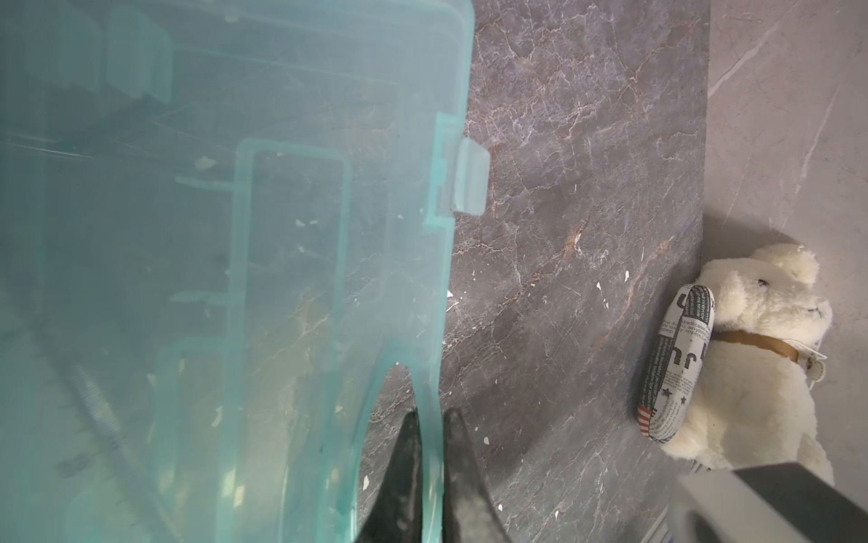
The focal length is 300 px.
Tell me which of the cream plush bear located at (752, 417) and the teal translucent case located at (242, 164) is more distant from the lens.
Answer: The cream plush bear
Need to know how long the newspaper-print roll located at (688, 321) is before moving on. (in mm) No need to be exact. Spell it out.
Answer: One hundred fifty-five millimetres
